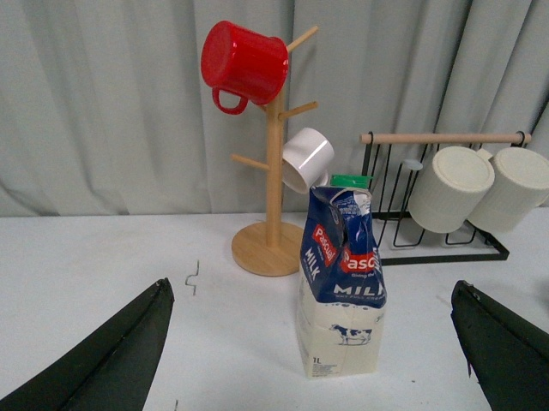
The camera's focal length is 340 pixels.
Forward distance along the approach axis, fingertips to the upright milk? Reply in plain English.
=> It's 139 millimeters.
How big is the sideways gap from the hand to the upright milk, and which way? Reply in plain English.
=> 46 millimeters right, approximately.
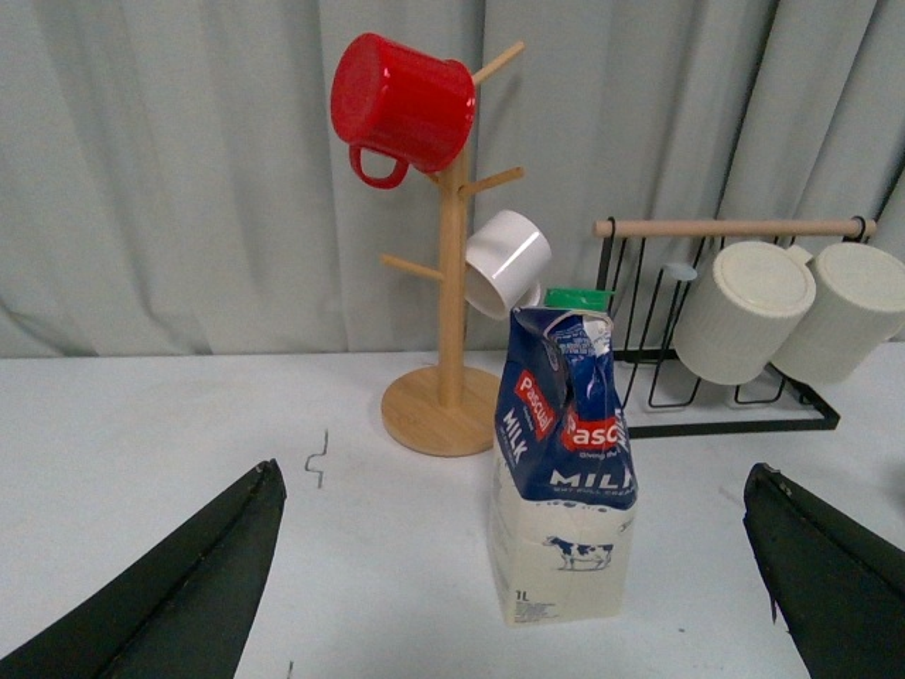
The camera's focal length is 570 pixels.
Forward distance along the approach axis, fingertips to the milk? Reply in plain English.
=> It's 138 millimeters.
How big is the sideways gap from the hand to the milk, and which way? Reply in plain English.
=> 49 millimeters right, approximately.
